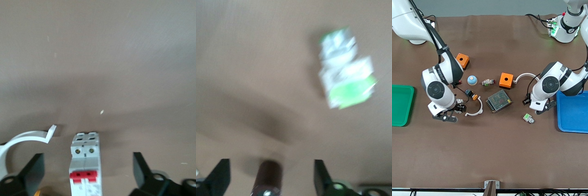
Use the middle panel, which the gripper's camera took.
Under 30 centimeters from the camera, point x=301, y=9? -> yep
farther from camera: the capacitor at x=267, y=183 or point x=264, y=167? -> point x=264, y=167
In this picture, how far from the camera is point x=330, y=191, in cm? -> 10.5
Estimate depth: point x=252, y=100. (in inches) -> 7.3
